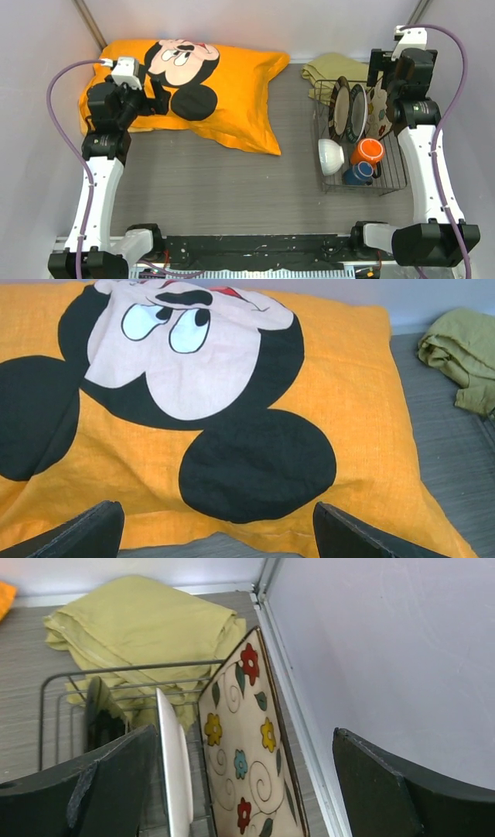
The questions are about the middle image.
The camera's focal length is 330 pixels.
To center on the orange Mickey Mouse pillow near 359,406, the arm must translate right.
